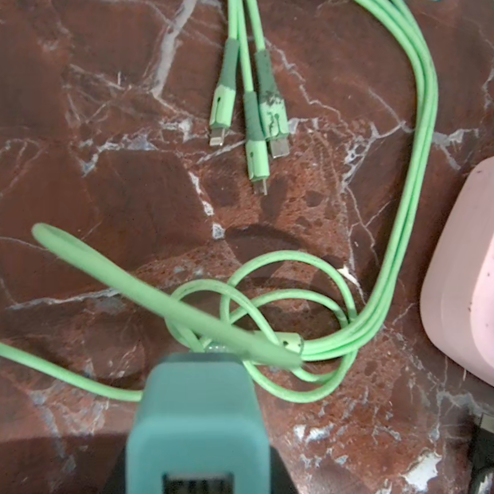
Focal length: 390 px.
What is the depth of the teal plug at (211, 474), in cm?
6.8
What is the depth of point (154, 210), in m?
0.15
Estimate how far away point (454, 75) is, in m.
0.19
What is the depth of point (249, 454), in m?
0.07
